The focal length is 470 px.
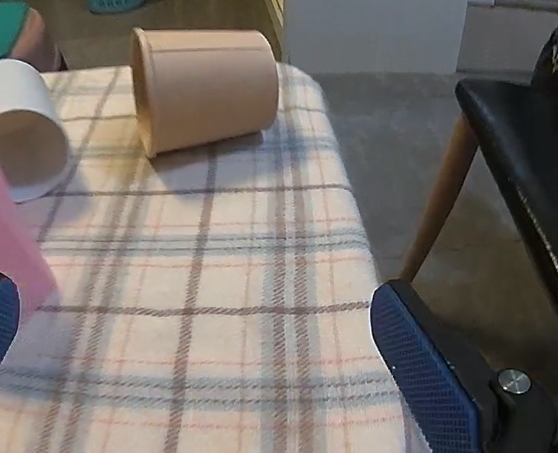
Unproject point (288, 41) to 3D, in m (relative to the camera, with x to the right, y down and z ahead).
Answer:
(0.040, -0.554, 1.350)

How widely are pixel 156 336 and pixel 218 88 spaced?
0.504 ft

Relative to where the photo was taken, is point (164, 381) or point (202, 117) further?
point (202, 117)

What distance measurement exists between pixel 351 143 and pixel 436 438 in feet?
3.851

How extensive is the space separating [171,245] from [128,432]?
112 millimetres

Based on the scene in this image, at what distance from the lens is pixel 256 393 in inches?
7.95

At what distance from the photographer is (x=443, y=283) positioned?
911mm

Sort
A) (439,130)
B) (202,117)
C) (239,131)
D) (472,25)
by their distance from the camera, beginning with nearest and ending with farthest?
(202,117), (239,131), (439,130), (472,25)

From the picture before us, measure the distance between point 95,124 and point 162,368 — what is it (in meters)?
0.221

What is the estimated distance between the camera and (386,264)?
3.115 ft

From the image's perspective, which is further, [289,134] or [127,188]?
[289,134]

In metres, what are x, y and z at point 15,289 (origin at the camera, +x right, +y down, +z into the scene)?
(-0.064, 0.018, 0.103)

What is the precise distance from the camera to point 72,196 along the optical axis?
0.286 metres

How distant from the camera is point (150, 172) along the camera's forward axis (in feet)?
1.006

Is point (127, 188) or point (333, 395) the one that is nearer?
point (333, 395)

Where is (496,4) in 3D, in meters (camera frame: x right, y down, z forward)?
(0.767, -0.699, 1.344)

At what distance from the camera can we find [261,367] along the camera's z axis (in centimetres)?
21.1

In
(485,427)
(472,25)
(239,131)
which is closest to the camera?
(485,427)

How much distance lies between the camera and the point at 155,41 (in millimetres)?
266

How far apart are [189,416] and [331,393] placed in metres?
0.062

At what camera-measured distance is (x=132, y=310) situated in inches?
9.02

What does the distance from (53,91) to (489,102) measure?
0.473 metres

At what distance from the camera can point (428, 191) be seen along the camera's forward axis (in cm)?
110.0
